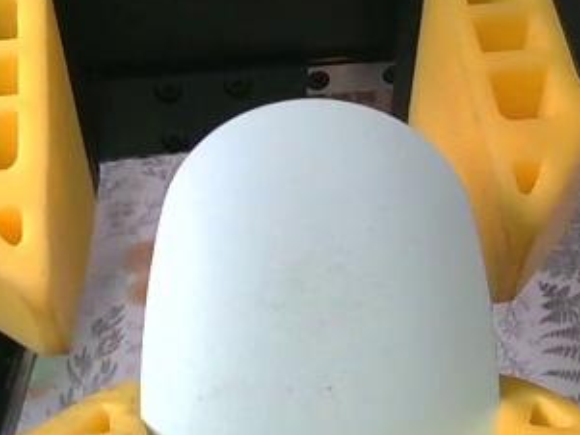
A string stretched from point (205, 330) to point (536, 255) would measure 6.1 cm.
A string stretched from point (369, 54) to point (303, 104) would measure 7.5 cm.
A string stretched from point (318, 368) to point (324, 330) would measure 0.4 cm.
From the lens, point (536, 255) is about 11.9 cm away.
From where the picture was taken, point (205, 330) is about 8.3 cm away.
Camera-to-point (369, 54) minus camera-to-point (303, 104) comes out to 7.0 cm.
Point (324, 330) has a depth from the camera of 8.3 cm.
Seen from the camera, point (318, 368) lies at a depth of 8.1 cm.
